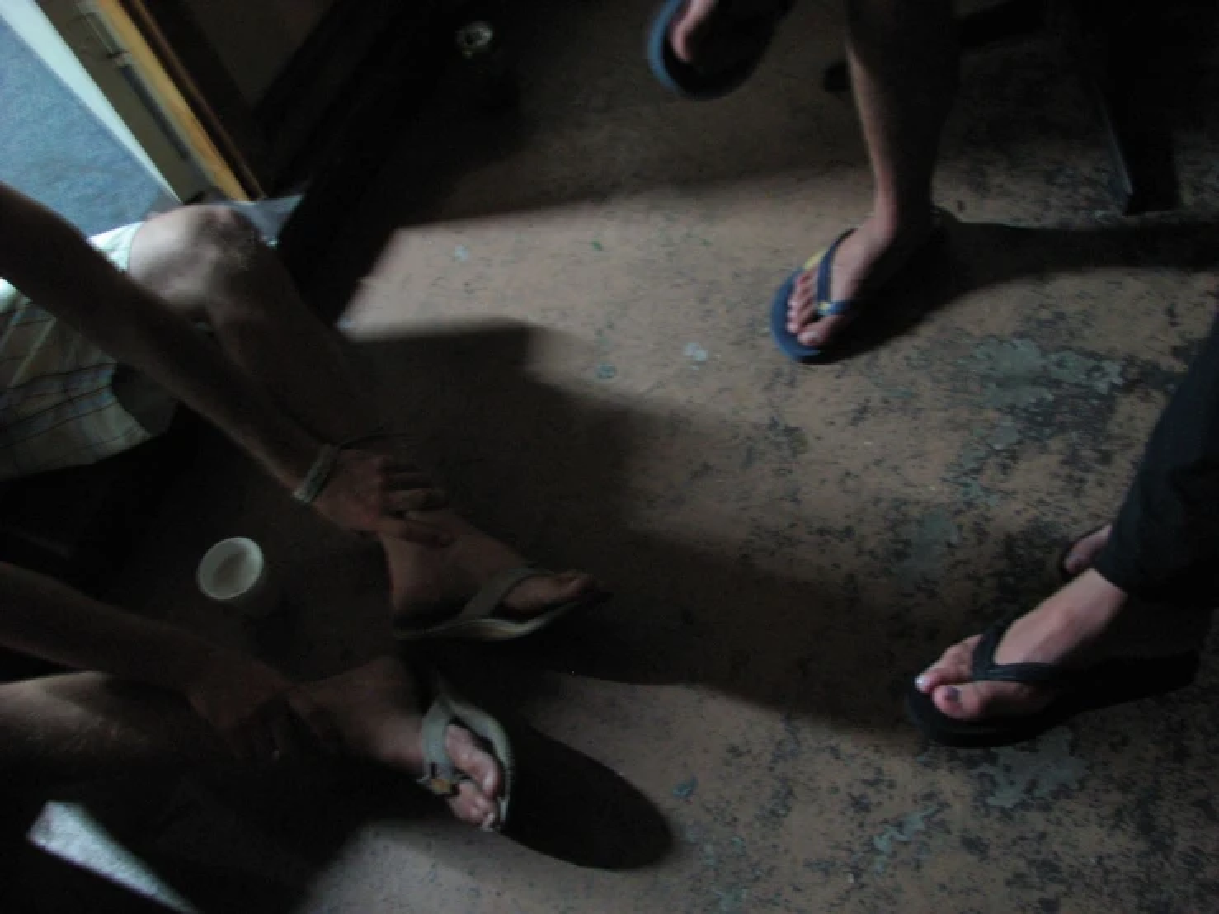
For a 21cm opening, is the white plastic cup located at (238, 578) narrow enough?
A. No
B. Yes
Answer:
B
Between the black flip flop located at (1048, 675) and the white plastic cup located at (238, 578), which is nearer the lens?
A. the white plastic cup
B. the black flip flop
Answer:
B
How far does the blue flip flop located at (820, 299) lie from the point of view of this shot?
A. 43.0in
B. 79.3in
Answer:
A
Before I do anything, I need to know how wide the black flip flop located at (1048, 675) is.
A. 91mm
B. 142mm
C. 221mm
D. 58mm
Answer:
A
